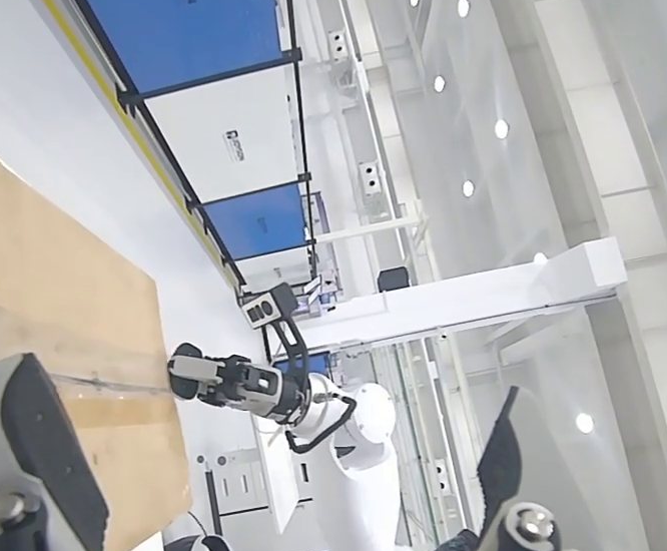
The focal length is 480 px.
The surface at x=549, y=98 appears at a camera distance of 5754 millimetres.
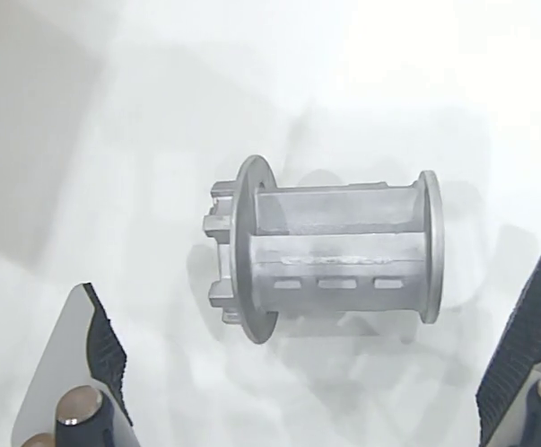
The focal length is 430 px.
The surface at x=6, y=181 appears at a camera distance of 216 millimetres.
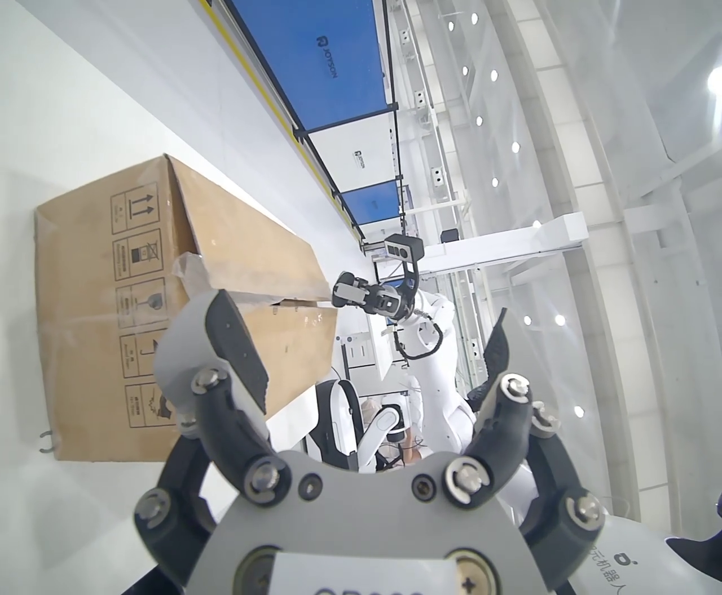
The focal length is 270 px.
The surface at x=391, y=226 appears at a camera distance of 5425 millimetres.
